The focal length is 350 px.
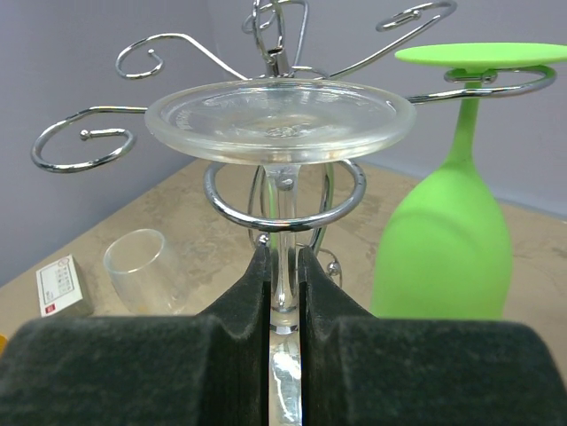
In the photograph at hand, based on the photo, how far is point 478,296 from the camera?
18.6 centimetres

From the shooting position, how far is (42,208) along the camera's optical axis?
628 mm

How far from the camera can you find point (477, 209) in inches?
7.09

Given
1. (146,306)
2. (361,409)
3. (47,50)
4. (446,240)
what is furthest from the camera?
(47,50)

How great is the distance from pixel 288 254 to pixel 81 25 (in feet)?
2.240

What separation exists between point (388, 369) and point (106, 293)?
0.590 meters

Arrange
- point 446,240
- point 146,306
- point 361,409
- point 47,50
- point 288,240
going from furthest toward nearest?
1. point 47,50
2. point 146,306
3. point 446,240
4. point 288,240
5. point 361,409

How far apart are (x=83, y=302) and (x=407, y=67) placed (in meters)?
0.612

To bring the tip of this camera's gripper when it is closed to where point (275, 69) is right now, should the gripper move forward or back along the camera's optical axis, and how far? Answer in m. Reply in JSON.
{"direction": "forward", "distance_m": 0.041}

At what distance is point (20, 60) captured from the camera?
1.776ft

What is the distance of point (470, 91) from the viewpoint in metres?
0.141

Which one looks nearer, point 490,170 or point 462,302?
point 462,302

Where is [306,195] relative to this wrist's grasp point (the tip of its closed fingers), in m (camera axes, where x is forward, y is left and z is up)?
(0.496, -0.033, 0.056)

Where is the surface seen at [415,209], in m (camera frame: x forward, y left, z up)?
(0.198, -0.072, 0.005)

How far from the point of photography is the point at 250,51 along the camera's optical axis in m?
0.753

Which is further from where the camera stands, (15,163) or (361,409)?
(15,163)

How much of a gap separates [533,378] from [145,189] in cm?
82.6

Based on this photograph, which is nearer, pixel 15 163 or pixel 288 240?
pixel 288 240

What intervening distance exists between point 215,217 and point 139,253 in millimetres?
288

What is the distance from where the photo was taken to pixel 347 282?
19.09 inches

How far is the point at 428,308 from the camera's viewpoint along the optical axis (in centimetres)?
19.8

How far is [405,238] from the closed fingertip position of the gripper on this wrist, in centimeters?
8.7

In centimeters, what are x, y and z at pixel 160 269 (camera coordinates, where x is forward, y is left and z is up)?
(33.0, 12.2, -4.9)

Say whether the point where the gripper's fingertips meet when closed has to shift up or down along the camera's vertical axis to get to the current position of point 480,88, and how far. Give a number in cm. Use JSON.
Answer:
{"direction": "up", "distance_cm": 6.8}

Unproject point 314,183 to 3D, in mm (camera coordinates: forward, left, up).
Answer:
(672, -49, 66)

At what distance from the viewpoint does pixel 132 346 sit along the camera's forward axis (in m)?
0.033

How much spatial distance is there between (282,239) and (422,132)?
57.7cm
